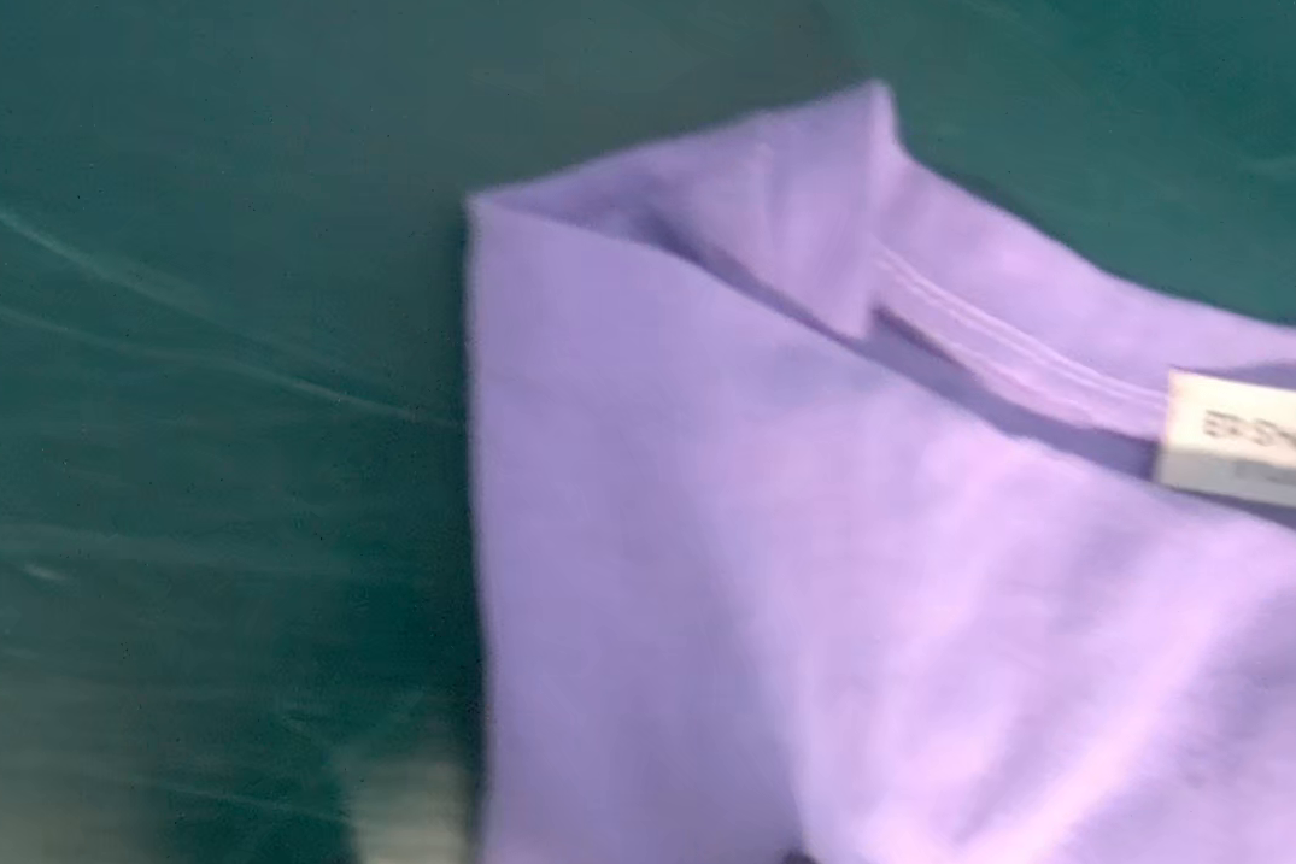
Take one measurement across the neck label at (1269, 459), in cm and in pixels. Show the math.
Real span ≈ 1.6 cm
Endpoints: (1262, 502), (1281, 388)
Span in the image = sqrt((1281 - 1262)^2 + (502 - 388)^2) = 116 px
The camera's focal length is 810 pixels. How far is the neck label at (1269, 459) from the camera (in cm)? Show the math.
Distance = focal length * real span / span in the image = 810 * 1.6 / 116 = 11.2 cm
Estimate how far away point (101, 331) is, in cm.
8.8
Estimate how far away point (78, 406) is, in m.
0.089
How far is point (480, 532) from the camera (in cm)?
9.9
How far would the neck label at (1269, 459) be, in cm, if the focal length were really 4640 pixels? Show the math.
Distance = focal length * real span / span in the image = 4640 * 1.6 / 116 = 64.0 cm
